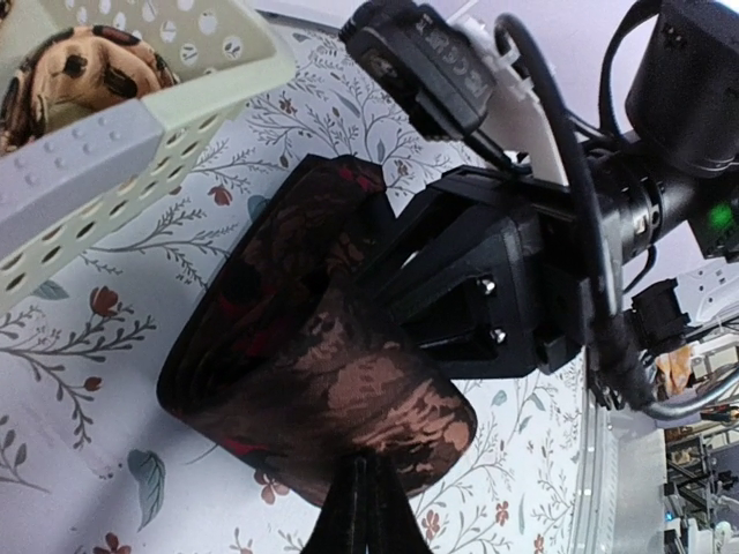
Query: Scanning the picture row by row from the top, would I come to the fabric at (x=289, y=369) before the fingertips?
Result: Yes.
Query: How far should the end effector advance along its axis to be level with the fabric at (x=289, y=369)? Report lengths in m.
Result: Still 0.007 meters.
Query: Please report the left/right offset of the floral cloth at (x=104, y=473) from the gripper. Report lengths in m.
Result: 0.086 meters to the left or so.
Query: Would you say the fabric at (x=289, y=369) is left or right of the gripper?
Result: For the fabric at (x=289, y=369), it's left.
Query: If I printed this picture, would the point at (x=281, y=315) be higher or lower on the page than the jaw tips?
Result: The point at (x=281, y=315) is higher in the picture.
